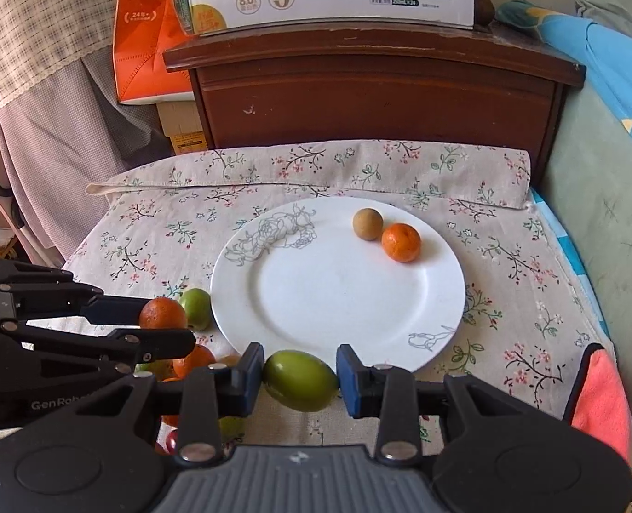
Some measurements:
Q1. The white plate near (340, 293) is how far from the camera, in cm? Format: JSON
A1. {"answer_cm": 26.8}

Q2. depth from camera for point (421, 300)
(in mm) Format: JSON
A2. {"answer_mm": 257}

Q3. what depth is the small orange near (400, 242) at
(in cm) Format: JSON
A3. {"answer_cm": 27.3}

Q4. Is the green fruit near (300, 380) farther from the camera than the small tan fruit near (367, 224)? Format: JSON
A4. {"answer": false}

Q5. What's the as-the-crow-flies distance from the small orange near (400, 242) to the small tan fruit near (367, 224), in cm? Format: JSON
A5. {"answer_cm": 3.8}

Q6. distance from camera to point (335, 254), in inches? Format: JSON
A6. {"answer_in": 11.7}

